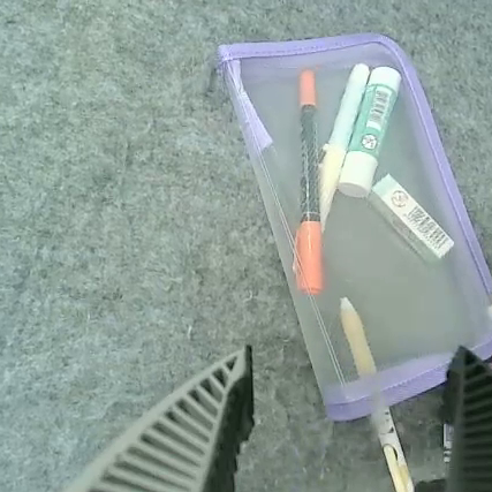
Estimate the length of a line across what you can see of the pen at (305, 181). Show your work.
Real span ~ 14.0 cm
Edge pixels: (301, 73), (310, 294)
Span in the image = sqrt((310 - 301)**2 + (294 - 73)**2) = 221 px
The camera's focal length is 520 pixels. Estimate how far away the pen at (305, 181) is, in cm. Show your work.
Distance = focal length * real span / span in the image = 520 * 14.0 / 221 = 32.9 cm
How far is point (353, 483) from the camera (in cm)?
29.9
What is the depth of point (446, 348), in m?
0.327
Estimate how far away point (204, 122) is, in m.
0.307
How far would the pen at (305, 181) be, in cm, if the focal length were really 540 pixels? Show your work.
Distance = focal length * real span / span in the image = 540 * 14.0 / 221 = 34.2 cm
